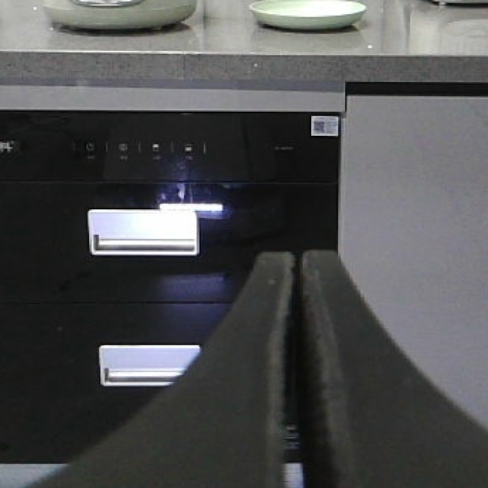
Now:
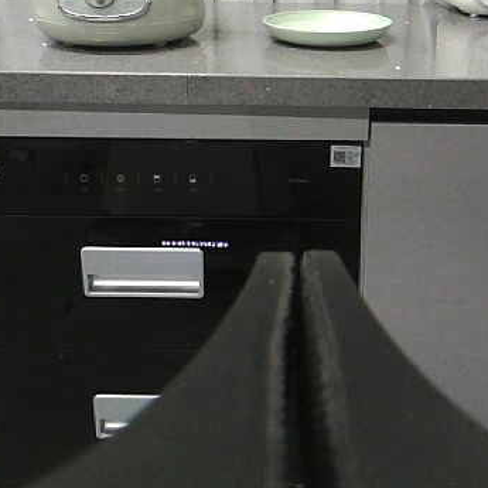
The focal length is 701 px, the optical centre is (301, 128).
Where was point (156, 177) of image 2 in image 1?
[155, 146]
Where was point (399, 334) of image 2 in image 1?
[374, 286]
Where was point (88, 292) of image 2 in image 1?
[94, 251]
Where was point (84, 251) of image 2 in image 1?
[90, 213]
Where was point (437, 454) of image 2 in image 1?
on the gripper
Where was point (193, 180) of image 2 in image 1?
[188, 148]
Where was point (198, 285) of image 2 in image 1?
[194, 243]
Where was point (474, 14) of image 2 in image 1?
[443, 3]
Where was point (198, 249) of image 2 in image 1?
[194, 212]
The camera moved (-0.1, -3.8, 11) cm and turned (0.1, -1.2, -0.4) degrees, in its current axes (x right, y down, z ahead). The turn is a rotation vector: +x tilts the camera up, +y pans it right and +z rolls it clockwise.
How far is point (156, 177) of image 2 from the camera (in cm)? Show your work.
In image 1: (155, 146)
Lens distortion: small
Corrected for the turn = (155, 146) rotated by (-0.1, 1.2, 0.4) degrees = (170, 146)
Shift in y = 146 − 177 = -31 px
Pixels from centre = 146 − 128 = 18 px
Depth = (focal length × move down − pixels from centre × move ahead) / shift = (701 × (-3.8) − 18 × 11) / (-31) = (-2663.8 − 198) / (-31) = -2861.8 / (-31) = 92.3 cm
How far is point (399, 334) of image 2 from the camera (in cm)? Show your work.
In image 1: (374, 286)
Lens distortion: small
Corrected for the turn = (374, 286) rotated by (-0.1, 1.2, 0.4) degrees = (388, 288)
Shift in y = 288 − 334 = -46 px
Pixels from centre = 288 − 128 = 160 px
Depth = (focal length × move down − pixels from centre × move ahead) / shift = (701 × (-3.8) − 160 × 11) / (-46) = (-2663.8 − 1760) / (-46) = -4423.8 / (-46) = 96.2 cm
